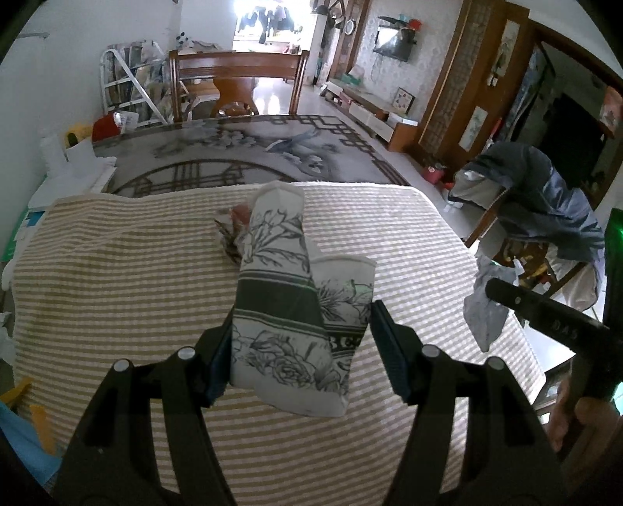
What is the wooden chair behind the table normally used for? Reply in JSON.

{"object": "wooden chair", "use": "sitting on"}

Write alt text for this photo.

Black gripper jaws hold a folded floral cloth above a checked cloth on a table in a home.

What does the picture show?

A gripper is holding a white and grey-green floral cloth over a table covered with a checked cloth, with wooden chairs, a low cabinet and a doorway around the room.

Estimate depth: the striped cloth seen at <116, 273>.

22.8 centimeters

